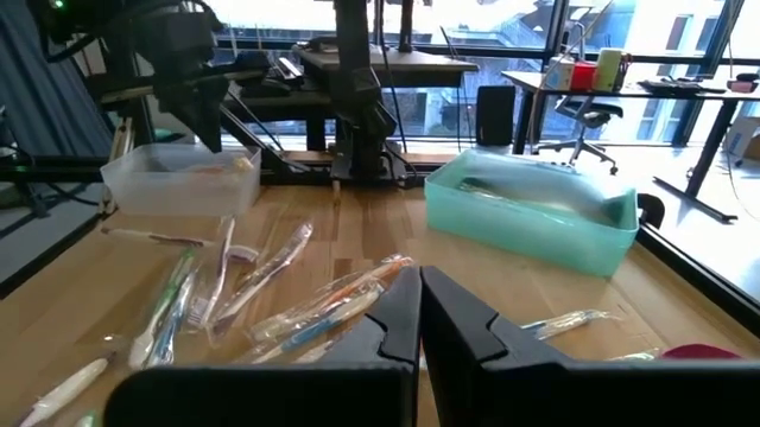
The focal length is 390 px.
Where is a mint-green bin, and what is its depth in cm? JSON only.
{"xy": [587, 225], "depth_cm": 42.3}
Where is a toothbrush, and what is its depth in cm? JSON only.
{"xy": [144, 342], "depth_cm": 31.1}
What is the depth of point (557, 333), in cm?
35.8
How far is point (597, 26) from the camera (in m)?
3.301
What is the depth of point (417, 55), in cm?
134.6
